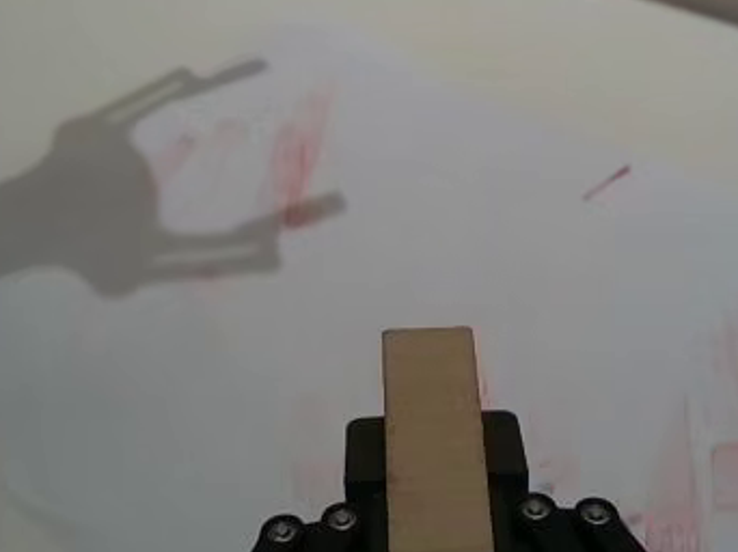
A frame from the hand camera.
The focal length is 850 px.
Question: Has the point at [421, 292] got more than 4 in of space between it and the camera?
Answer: yep

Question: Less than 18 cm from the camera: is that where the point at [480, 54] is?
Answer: nope

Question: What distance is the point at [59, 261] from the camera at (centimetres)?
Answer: 28.5 cm

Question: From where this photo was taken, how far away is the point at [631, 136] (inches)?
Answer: 12.0 in

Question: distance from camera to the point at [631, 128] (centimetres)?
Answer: 30.7 cm

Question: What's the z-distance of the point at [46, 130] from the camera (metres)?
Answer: 0.334 m

